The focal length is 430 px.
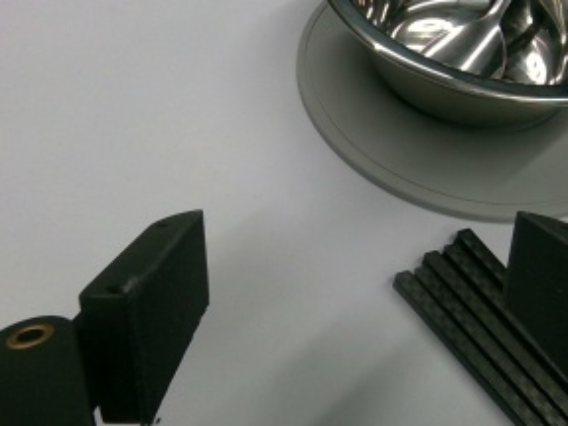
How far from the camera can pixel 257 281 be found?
5.78 inches

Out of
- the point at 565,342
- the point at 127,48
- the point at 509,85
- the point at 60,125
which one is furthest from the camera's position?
the point at 127,48

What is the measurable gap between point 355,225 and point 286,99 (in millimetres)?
67

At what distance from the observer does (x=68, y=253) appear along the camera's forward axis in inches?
6.14

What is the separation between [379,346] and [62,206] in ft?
0.41

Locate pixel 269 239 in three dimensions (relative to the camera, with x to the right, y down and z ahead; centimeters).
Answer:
(-0.5, 1.0, 15.4)

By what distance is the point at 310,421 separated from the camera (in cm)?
12.5

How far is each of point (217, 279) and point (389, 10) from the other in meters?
0.14

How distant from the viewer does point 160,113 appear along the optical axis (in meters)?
0.19

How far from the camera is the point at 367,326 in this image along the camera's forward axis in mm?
137

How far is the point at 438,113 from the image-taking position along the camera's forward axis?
0.16 meters

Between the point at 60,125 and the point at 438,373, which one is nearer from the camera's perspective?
the point at 438,373

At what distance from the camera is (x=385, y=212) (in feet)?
0.52

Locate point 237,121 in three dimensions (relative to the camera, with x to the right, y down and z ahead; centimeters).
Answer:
(-1.9, -3.9, 18.1)

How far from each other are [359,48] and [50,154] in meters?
0.14

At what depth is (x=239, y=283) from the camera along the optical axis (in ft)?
0.48

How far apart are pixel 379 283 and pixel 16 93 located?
17.6 cm

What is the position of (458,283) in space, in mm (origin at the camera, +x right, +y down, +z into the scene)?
(58, 23, 138)

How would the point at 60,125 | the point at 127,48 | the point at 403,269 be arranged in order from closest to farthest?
the point at 403,269
the point at 60,125
the point at 127,48

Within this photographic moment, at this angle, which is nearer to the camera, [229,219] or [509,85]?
[509,85]

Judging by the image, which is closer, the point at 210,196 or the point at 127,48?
the point at 210,196

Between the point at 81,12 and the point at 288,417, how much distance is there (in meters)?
0.21

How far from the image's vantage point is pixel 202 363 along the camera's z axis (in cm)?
13.5
